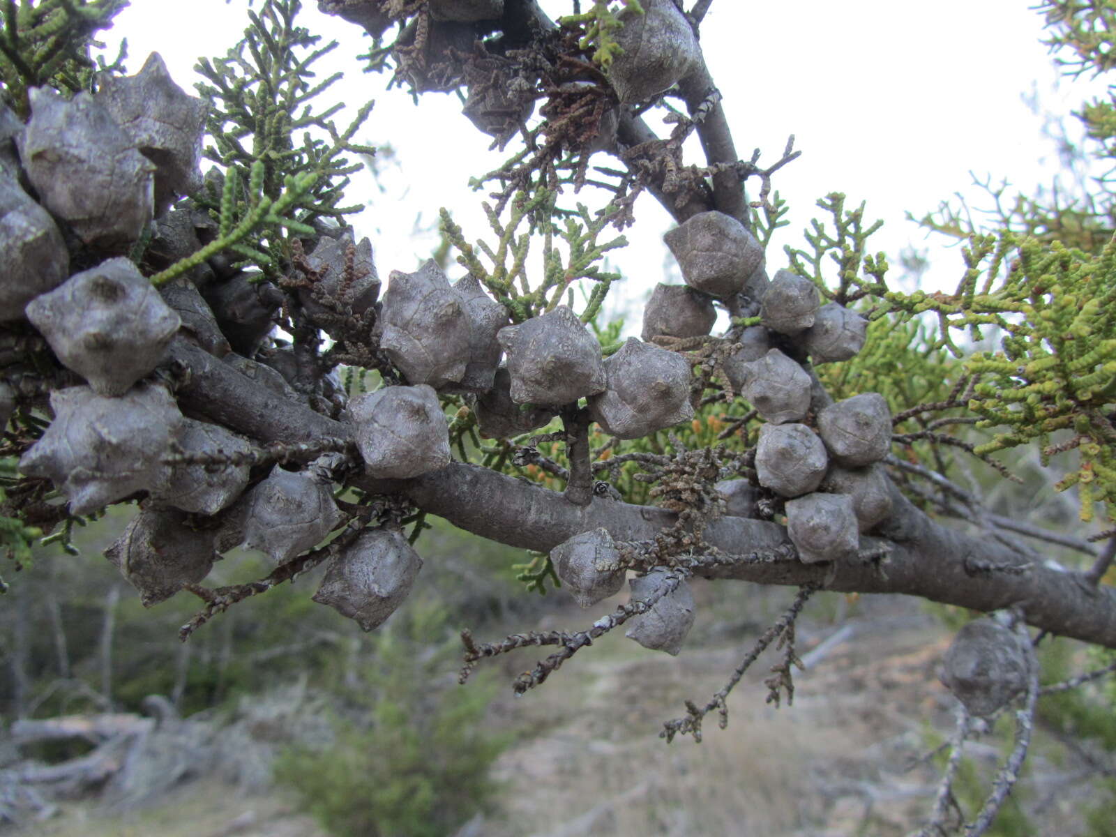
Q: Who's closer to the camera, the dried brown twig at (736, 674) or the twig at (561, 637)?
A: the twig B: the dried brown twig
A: A
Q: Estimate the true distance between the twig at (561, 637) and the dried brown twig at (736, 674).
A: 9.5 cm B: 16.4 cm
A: A
